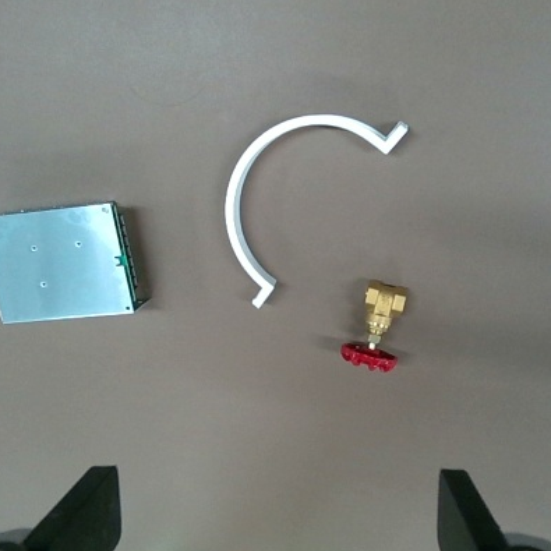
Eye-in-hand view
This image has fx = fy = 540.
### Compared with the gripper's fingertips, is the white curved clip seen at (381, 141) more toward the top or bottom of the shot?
top

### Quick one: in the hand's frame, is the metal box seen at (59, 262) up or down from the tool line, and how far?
up: 62 mm

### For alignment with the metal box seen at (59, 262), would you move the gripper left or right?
left

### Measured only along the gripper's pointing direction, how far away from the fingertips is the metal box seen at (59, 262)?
313 mm

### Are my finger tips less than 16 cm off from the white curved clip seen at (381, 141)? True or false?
false

